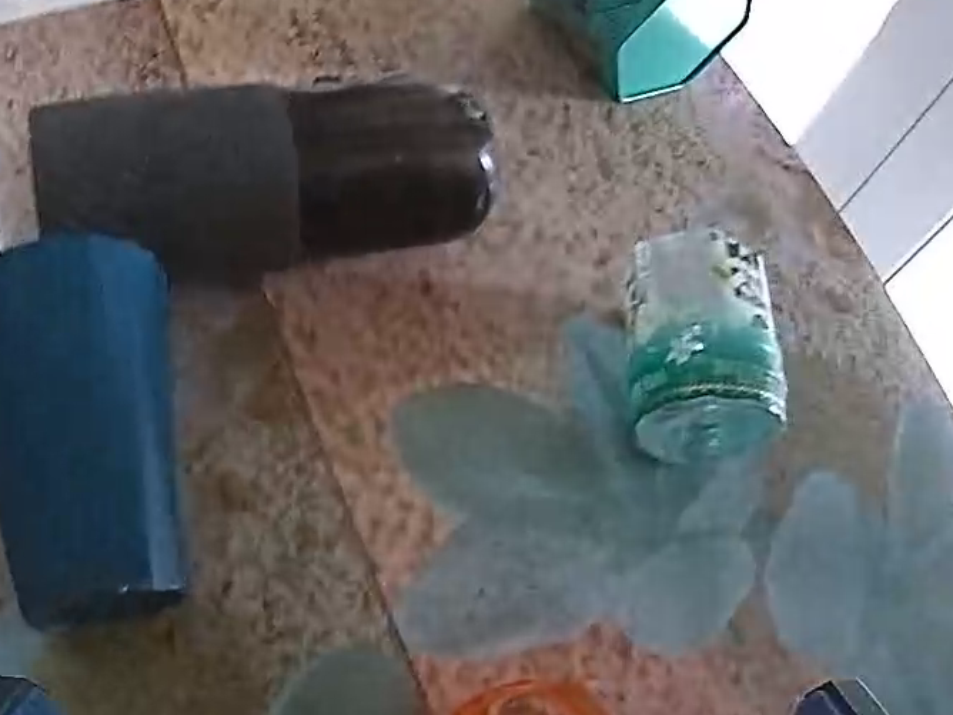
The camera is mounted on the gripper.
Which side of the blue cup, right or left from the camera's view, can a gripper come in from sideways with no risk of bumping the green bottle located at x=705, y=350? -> left
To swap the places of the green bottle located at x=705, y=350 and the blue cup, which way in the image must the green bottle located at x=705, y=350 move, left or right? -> left
